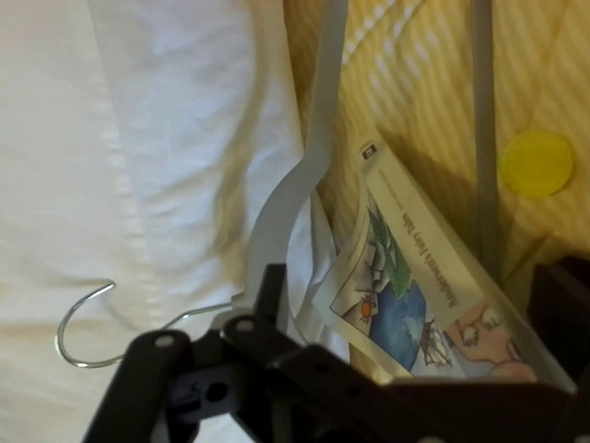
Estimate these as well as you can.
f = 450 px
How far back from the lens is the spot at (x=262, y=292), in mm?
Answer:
It's roughly 136mm from the lens.
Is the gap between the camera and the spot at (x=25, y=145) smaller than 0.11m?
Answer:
No.
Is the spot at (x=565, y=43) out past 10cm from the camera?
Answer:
Yes.
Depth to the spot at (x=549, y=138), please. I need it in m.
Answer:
Close to 0.202m.
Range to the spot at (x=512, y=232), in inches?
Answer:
I'd estimate 9.0in.
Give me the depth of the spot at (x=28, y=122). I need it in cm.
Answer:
Estimated at 19.7cm.
